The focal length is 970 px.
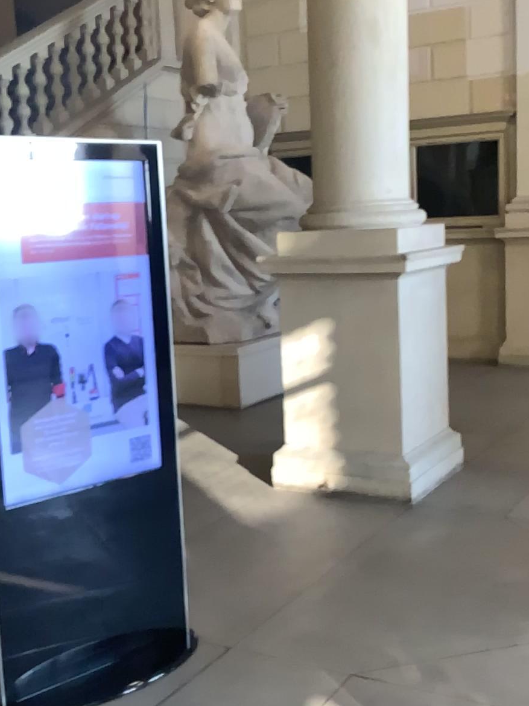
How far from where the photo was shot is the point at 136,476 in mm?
3419

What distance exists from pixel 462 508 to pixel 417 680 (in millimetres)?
1865

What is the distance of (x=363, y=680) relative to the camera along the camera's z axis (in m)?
3.21

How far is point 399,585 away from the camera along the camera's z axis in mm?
4006

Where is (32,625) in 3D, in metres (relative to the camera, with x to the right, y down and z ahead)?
(-0.75, 0.88, 3.16)

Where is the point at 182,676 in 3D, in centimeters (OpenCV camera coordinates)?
(-28, 109, 330)

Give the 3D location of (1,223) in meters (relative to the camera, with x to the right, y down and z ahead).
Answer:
(-0.84, -0.42, 3.09)

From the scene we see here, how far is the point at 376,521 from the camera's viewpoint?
4.86m

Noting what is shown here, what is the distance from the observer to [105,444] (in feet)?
11.1

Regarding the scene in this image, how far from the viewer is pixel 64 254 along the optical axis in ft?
10.5

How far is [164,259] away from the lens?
4196 millimetres

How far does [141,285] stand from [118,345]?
0.22 meters

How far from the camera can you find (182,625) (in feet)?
11.4

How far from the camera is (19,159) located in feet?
10.3
